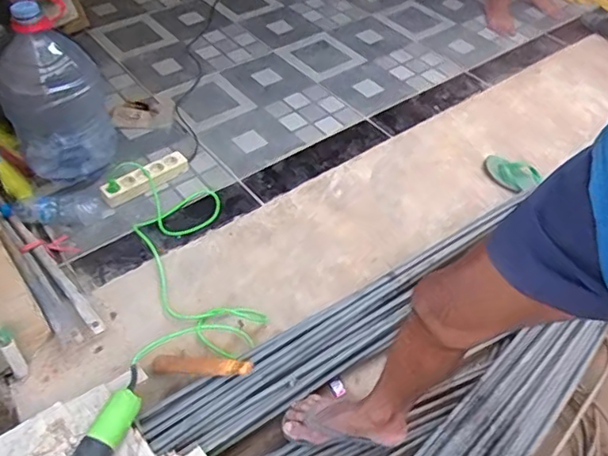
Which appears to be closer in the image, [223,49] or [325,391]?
[325,391]

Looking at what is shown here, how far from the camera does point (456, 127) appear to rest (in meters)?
1.876

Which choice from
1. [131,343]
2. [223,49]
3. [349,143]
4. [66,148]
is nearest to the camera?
[131,343]

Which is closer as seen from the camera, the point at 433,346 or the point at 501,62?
the point at 433,346

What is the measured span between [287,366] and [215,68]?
47.82 inches

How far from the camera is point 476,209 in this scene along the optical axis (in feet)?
5.416

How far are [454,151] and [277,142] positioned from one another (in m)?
0.583

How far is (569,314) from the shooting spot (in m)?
0.640

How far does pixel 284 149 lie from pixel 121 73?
64.2 centimetres

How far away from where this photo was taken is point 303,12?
2.339m

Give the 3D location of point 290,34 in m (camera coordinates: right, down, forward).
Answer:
(-0.055, -0.789, 2.215)

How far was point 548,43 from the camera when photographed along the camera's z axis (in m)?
2.316

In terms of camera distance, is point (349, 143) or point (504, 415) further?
point (349, 143)

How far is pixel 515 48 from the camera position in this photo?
7.481 ft

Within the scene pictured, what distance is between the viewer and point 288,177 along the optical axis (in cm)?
159.8

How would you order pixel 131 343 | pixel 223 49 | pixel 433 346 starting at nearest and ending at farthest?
pixel 433 346 → pixel 131 343 → pixel 223 49

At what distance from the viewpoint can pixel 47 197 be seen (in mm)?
1375

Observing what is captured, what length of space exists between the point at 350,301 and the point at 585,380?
534 mm

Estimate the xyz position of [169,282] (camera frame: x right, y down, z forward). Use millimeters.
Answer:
(-324, 130, 1314)

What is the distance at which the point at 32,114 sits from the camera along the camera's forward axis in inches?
52.00

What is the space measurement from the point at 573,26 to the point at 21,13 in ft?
7.361

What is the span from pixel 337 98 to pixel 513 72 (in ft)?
2.528

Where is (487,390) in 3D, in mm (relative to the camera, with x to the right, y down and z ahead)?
(376, 335, 1136)
